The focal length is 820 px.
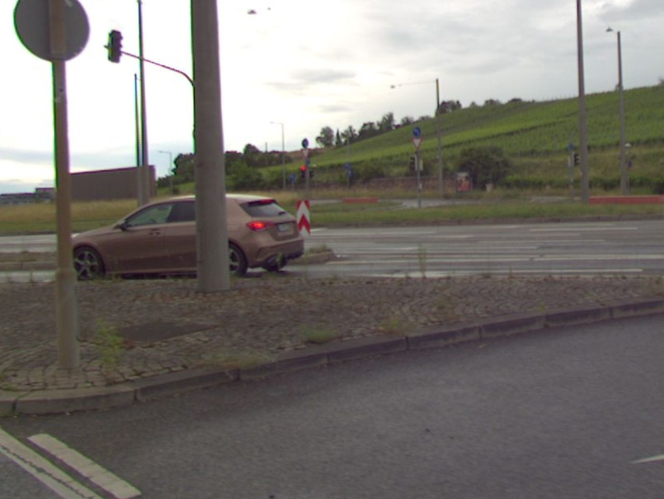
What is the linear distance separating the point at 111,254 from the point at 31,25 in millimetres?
8448

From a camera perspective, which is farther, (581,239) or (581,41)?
(581,41)

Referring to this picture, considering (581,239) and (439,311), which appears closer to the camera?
(439,311)

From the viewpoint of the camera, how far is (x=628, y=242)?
16815 mm

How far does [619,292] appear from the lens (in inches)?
354

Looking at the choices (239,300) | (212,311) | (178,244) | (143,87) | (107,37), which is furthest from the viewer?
(143,87)

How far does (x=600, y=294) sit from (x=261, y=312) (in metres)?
3.75

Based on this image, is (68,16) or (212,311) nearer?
(68,16)

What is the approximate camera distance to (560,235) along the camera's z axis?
64.9ft

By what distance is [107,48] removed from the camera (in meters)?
28.4

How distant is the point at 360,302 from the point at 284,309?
0.82 meters

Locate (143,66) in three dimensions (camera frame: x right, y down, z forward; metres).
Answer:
(-9.93, -9.57, 45.82)

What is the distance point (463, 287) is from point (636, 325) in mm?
2547

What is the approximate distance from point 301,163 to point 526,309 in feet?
152

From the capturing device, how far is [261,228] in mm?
13958

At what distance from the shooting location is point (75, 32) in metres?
6.88

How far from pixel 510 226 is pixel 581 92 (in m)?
18.3

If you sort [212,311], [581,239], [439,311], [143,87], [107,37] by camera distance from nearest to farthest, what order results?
[439,311] → [212,311] → [581,239] → [107,37] → [143,87]

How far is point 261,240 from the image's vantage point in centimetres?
1392

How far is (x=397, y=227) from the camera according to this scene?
2771cm

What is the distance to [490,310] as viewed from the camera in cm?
832

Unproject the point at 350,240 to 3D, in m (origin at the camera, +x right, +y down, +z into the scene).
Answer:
(0.55, -0.23, 22.61)

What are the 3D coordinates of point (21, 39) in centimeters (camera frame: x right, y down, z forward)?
(-233, -157, 664)
